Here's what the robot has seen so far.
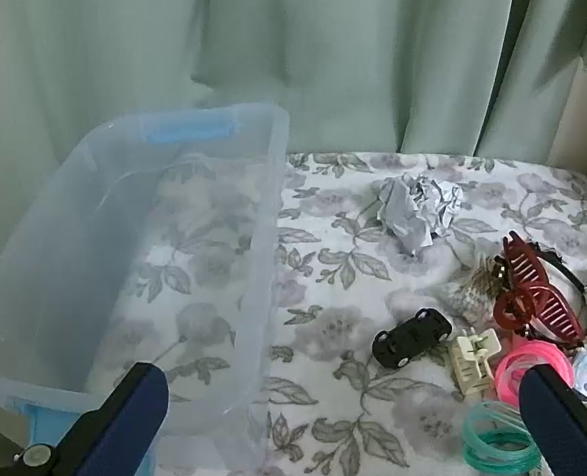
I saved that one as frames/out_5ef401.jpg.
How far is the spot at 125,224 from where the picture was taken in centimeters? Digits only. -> 44.4
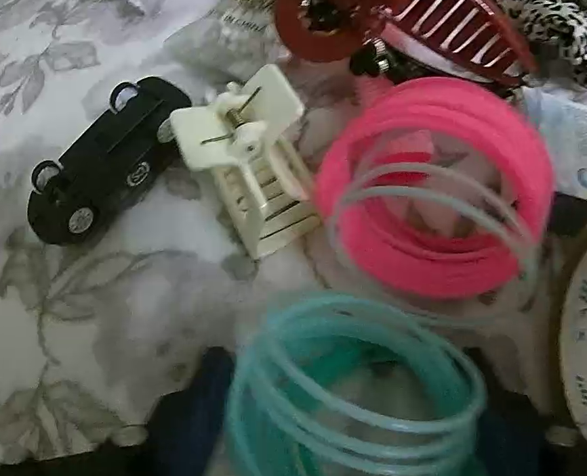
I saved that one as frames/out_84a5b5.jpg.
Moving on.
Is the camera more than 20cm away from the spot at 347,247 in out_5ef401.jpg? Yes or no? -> yes
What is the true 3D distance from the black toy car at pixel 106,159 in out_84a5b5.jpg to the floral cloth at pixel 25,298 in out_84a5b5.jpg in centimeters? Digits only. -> 6.5
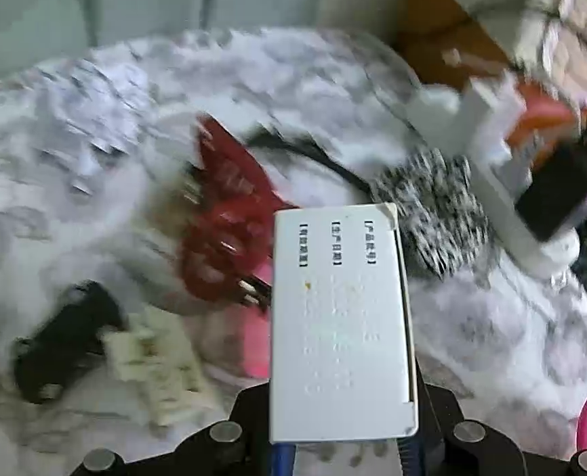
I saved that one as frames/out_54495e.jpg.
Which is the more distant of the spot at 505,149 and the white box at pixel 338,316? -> spot at 505,149
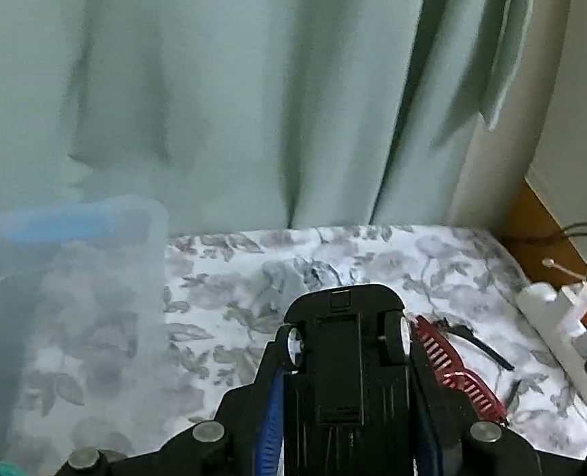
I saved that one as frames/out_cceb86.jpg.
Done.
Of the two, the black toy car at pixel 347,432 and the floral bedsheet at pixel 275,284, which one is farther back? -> floral bedsheet
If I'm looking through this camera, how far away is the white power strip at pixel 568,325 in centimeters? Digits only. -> 38.3
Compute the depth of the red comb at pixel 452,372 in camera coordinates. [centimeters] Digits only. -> 31.0
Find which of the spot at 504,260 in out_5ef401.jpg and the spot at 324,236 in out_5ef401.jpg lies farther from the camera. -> spot at 324,236 in out_5ef401.jpg
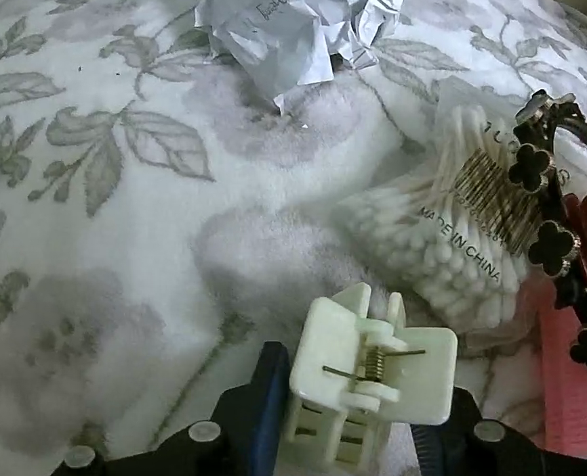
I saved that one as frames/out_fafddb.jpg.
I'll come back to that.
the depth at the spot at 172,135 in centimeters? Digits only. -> 16.1
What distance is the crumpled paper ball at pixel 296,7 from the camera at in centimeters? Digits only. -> 13.4
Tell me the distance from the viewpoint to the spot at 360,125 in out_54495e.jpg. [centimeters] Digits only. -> 33.1
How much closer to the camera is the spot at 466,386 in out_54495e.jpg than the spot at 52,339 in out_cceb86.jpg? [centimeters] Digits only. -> 19.7
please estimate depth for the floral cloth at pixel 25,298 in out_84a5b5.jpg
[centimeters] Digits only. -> 14.0
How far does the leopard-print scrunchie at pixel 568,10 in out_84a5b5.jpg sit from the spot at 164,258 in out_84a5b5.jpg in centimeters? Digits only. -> 19.6
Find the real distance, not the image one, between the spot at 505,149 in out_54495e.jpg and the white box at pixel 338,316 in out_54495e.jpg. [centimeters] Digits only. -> 27.9
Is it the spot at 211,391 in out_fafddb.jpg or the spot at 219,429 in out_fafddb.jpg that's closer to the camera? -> spot at 219,429 in out_fafddb.jpg
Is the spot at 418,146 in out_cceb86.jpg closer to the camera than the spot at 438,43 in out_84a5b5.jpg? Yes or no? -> no
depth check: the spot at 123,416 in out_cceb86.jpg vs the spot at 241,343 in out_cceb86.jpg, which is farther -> spot at 241,343 in out_cceb86.jpg
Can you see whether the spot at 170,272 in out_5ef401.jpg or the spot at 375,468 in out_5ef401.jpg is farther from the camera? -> spot at 170,272 in out_5ef401.jpg
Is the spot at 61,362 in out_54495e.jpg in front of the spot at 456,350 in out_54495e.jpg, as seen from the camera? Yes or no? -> yes
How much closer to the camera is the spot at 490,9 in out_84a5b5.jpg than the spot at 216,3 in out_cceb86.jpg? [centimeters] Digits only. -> 23.9
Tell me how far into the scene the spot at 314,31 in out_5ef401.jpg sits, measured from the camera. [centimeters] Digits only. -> 43.8
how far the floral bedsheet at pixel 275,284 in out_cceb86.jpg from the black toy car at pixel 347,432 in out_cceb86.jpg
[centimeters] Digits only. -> 33.7
